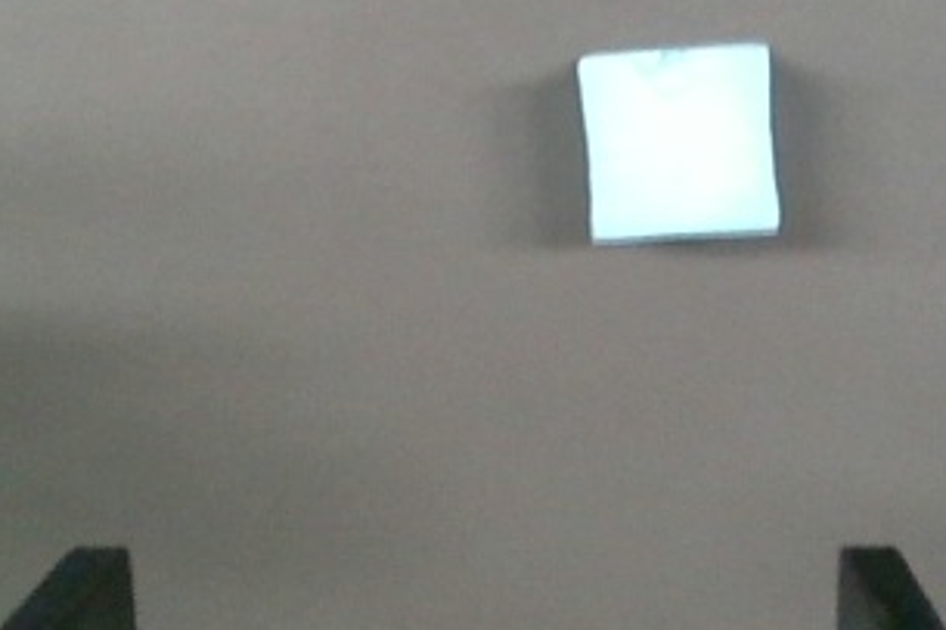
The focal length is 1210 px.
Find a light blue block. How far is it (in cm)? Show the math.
Position in the image: (680, 138)
Edges: (673, 51), (687, 237)
Apparent size = sqrt((687 - 673)**2 + (237 - 51)**2) = 187 px
Actual size ~ 6.2 cm
Distance = focal length * actual size / apparent size = 1210 * 6.2 / 187 = 40.1 cm
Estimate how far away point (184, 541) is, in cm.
47.0
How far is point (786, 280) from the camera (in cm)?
44.1
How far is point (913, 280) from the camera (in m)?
0.437
